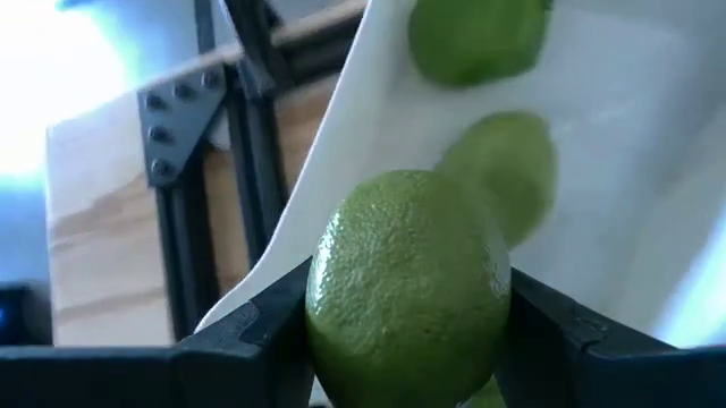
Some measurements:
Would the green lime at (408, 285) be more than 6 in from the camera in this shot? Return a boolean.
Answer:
False
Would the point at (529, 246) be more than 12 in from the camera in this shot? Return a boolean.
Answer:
False
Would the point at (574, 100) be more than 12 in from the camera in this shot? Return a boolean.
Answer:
False
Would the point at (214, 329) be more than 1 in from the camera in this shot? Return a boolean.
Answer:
True
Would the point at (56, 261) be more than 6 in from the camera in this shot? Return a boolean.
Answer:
True
